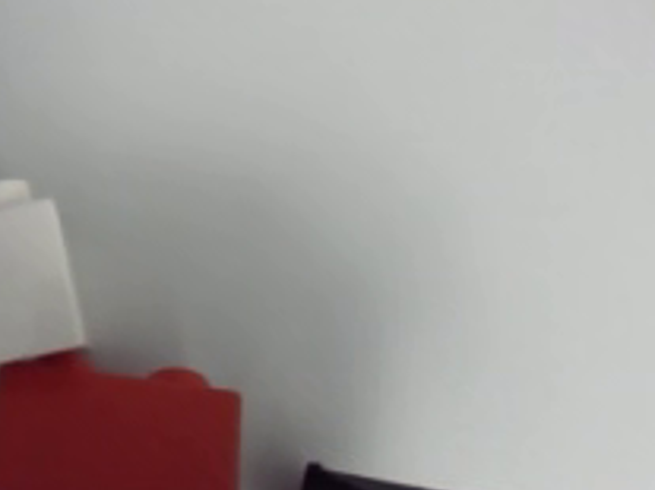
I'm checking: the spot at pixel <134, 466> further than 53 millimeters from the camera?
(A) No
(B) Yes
B
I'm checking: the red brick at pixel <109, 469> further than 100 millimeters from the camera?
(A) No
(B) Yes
A
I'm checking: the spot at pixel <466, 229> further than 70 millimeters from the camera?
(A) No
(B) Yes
B
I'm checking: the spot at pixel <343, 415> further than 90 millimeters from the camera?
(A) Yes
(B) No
A
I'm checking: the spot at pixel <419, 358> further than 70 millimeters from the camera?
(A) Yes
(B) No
A
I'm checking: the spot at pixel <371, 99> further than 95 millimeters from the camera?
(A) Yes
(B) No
A
